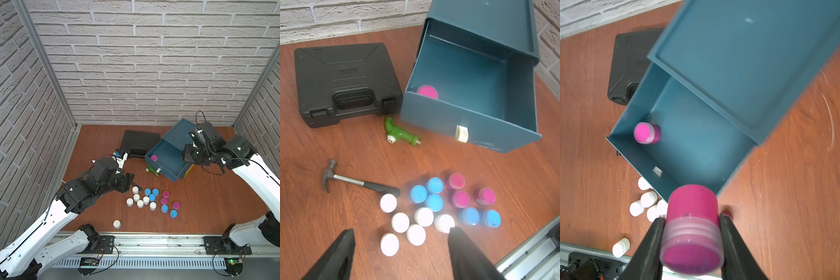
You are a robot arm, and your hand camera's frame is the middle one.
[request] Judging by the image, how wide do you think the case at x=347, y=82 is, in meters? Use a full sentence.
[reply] In reality, the case at x=347, y=82 is 0.228 meters wide.
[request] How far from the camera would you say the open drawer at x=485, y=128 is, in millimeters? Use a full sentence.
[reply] The depth of the open drawer at x=485, y=128 is 208 millimeters.
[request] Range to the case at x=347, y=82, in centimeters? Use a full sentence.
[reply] From the viewpoint of this photo, the case at x=347, y=82 is 36.9 centimeters away.
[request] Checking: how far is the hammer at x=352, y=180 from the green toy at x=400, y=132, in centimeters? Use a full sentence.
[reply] In the real scene, the hammer at x=352, y=180 and the green toy at x=400, y=132 are separated by 15.4 centimeters, point to point.
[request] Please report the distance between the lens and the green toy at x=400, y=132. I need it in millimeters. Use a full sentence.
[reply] The green toy at x=400, y=132 has a depth from the camera of 390 millimeters.
